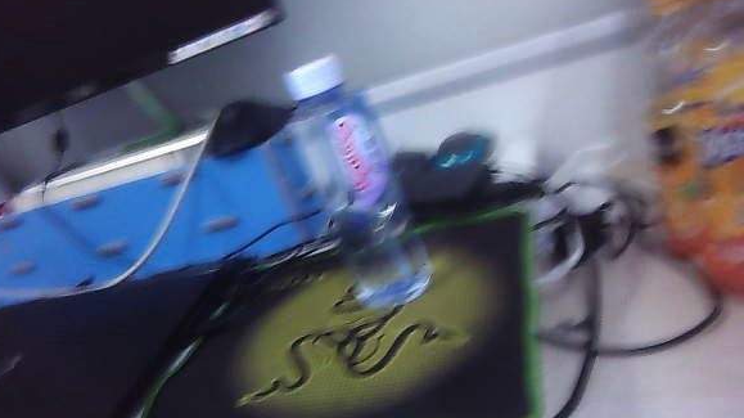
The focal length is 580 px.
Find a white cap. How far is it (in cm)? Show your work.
Location: (320, 75)
Edges: (288, 88), (341, 67)
Size in the image = sqrt((341 - 288)^2 + (88 - 67)^2) = 57 px
Real size: about 3.8 cm
Depth = focal length * real size / size in the image = 580 * 3.8 / 57 = 38.7 cm
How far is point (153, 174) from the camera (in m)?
0.62
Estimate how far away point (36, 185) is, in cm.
73.3
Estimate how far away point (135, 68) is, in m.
0.68
